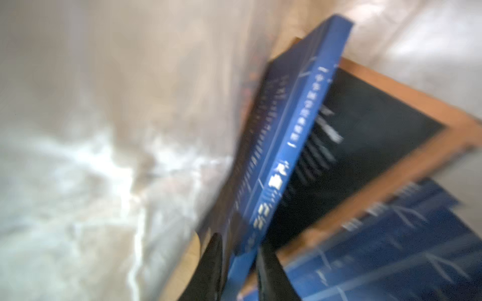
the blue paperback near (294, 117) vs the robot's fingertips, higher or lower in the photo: higher
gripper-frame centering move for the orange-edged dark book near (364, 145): 6 cm right, 5 cm up
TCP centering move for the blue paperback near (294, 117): 3 cm right, 6 cm up
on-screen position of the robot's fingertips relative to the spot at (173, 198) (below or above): below
